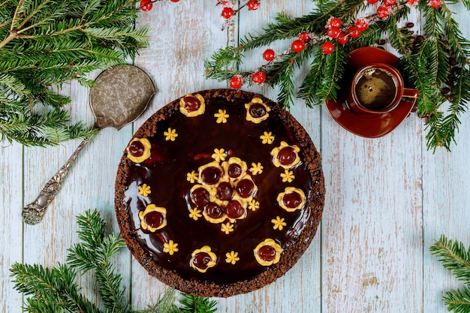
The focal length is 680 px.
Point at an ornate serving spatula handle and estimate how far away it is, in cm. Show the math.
Pixel: (49, 191)
Edge pixels: (26, 223), (88, 139)
Size in the image = sqrt((88 - 26)**2 + (223 - 139)**2) = 104 px
Physical size ~ 13.4 cm
Distance = focal length * physical size / size in the image = 680 * 13.4 / 104 = 87.6 cm
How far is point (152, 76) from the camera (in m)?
0.879
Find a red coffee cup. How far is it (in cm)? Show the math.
Pixel: (378, 89)
Edge pixels: (347, 94), (417, 90)
Size in the image = sqrt((417 - 347)**2 + (94 - 90)**2) = 70 px
Physical size ~ 8.5 cm
Distance = focal length * physical size / size in the image = 680 * 8.5 / 70 = 82.6 cm
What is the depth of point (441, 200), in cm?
89.0
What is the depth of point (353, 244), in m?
0.884
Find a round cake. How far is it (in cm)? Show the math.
Pixel: (218, 193)
Edge pixels: (134, 256), (304, 130)
Size in the image = sqrt((304 - 134)**2 + (256 - 130)**2) = 212 px
Physical size ~ 25.6 cm
Distance = focal length * physical size / size in the image = 680 * 25.6 / 212 = 82.1 cm
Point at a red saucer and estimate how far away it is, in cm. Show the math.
Pixel: (367, 119)
Edge pixels: (366, 46), (369, 137)
Size in the image = sqrt((369 - 366)**2 + (137 - 46)**2) = 91 px
Physical size ~ 11.2 cm
Distance = focal length * physical size / size in the image = 680 * 11.2 / 91 = 83.7 cm
